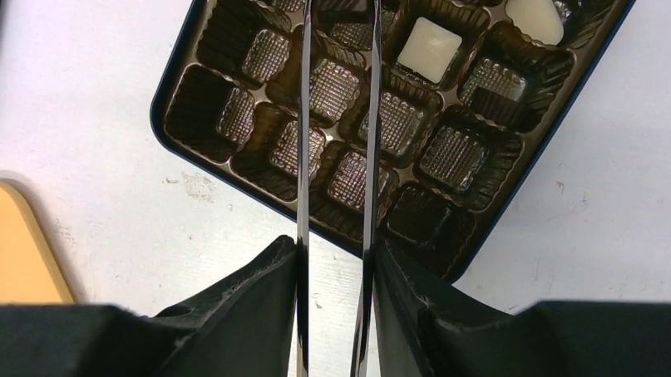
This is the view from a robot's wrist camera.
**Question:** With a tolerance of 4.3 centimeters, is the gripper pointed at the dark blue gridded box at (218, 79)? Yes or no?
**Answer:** no

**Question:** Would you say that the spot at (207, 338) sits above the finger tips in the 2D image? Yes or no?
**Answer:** No.

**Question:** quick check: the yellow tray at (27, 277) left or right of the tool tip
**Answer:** It's left for the yellow tray at (27, 277).

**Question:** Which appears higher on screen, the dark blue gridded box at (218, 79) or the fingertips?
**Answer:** In the picture, the dark blue gridded box at (218, 79) appears higher than the fingertips.

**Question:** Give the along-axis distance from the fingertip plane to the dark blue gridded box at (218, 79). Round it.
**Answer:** 10 centimeters.

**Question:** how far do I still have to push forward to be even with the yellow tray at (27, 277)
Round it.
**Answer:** 5 centimeters ahead.

